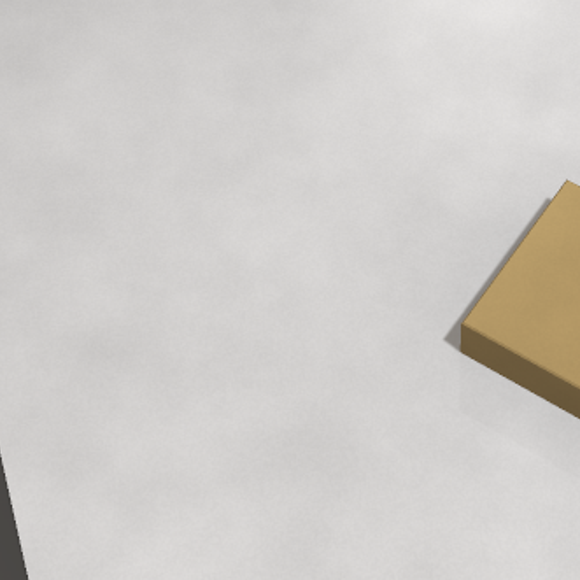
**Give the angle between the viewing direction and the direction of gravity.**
32 degrees

